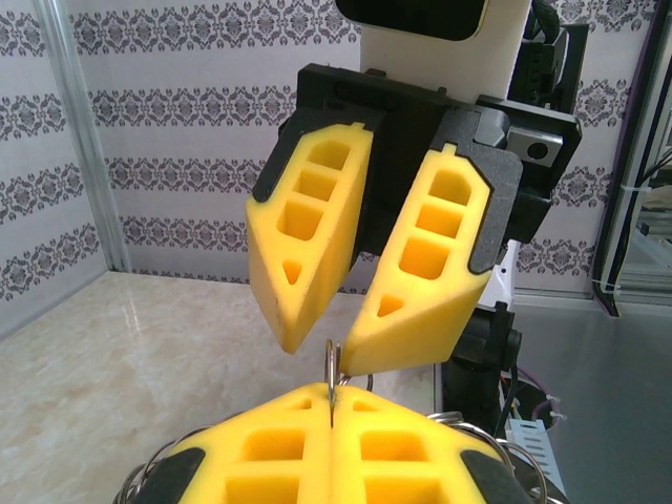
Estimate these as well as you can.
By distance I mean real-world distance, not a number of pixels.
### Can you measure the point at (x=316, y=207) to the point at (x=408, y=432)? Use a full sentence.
The straight-line distance between the point at (x=316, y=207) and the point at (x=408, y=432) is 6.1 centimetres.

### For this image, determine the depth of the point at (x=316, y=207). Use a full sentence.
From the viewpoint of this photo, the point at (x=316, y=207) is 11.1 centimetres away.

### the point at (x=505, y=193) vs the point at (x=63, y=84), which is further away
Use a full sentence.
Of the point at (x=505, y=193) and the point at (x=63, y=84), the more distant from the viewpoint is the point at (x=63, y=84).

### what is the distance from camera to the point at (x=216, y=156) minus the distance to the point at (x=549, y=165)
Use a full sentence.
Along the viewing axis, the point at (x=216, y=156) lies beyond the point at (x=549, y=165) by 68.9 centimetres.

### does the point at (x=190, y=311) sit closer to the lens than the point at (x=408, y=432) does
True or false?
false

